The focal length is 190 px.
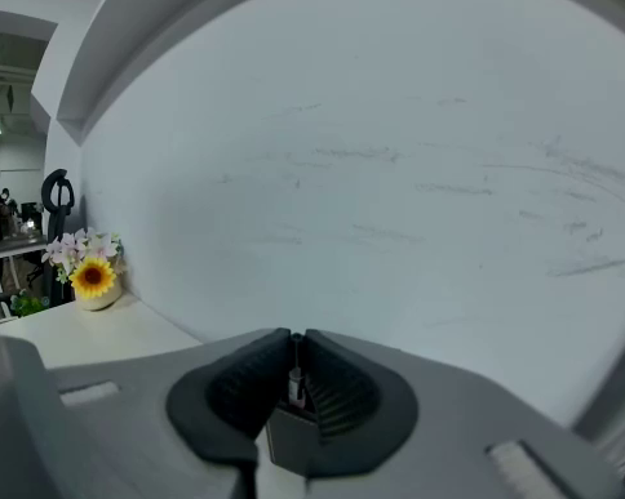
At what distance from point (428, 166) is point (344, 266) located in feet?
0.392

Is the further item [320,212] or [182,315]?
[182,315]

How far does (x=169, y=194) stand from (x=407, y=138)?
0.340 metres

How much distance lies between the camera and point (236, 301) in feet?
0.819

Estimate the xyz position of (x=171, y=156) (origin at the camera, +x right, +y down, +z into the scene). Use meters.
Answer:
(-0.230, -0.149, 0.250)

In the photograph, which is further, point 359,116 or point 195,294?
point 195,294

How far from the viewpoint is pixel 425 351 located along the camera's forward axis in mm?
179

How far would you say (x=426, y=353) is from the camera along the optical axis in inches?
7.04

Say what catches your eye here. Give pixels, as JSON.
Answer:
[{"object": "pen", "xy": [293, 387]}]

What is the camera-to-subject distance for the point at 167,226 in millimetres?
280

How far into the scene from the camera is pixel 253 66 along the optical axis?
6.93 inches

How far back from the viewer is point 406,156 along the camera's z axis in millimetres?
153

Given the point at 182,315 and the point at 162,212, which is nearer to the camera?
the point at 162,212

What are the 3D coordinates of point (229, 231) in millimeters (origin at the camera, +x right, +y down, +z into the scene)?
(-105, -22, 232)

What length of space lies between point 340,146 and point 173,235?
28.8 centimetres

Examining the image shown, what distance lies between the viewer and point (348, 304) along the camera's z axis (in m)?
0.197

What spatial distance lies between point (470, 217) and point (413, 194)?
0.055 m

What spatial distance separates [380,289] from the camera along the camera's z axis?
184 mm
